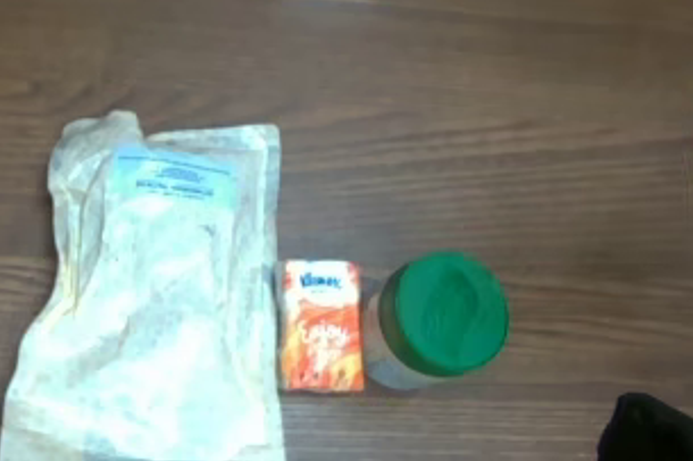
1. From the camera's view, which side of the pale pouch located at (142, 407) should you push, right or left, to slide it away from the bottle located at (435, 319)?
right
2. Which appears later when sweeping across the photo from right to left, the bottle located at (435, 319) or the pale pouch located at (142, 407)?
the pale pouch
